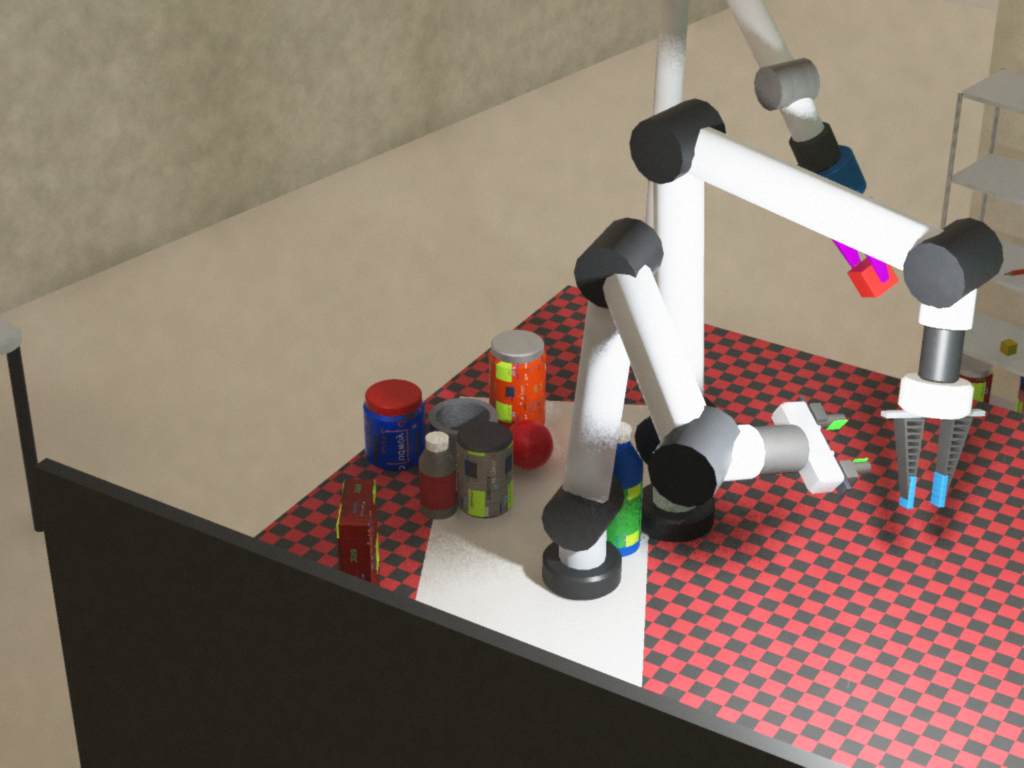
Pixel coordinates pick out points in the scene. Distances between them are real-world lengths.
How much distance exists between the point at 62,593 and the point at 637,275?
73.9 cm

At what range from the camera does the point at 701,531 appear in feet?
7.931

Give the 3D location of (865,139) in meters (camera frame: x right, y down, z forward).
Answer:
(1.049, -0.726, 5.554)

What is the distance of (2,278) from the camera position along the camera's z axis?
15.082 feet

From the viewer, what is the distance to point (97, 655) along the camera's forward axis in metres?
2.132

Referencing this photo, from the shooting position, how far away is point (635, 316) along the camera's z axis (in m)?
2.030

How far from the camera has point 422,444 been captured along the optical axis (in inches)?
100.84

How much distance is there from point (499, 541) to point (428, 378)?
6.450ft

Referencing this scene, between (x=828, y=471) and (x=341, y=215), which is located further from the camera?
(x=341, y=215)

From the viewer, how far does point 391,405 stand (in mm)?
2511

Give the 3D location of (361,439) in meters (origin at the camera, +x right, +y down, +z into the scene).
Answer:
(-0.333, 0.123, 4.140)

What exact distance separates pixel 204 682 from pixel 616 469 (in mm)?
587

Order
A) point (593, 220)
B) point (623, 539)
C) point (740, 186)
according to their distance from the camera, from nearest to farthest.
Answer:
point (740, 186), point (623, 539), point (593, 220)

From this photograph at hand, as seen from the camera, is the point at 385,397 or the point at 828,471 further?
the point at 385,397

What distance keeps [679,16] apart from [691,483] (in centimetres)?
92.4

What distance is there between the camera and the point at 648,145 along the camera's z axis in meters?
2.175

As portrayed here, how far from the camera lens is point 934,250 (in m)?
2.063
